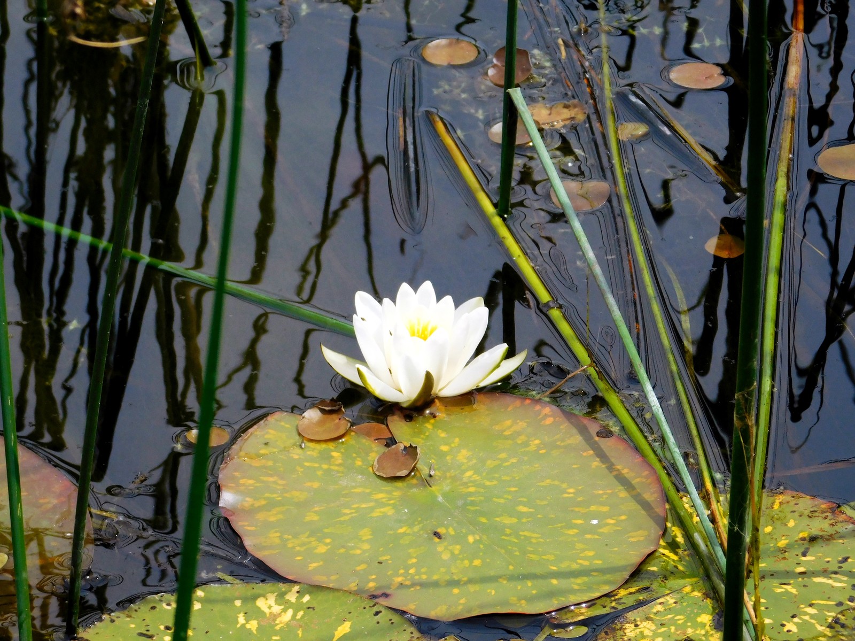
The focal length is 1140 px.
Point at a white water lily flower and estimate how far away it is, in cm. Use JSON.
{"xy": [421, 347], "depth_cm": 61.4}
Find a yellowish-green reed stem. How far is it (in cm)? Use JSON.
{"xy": [584, 356], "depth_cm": 64.7}
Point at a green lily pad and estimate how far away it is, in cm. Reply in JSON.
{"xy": [456, 517], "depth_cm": 57.1}
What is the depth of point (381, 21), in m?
0.91
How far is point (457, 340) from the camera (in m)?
0.63
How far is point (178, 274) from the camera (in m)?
0.69
